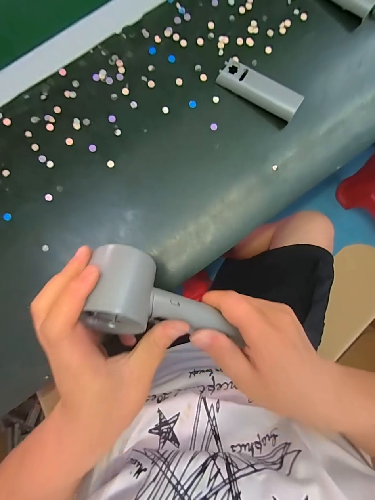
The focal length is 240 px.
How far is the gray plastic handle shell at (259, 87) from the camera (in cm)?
29.4
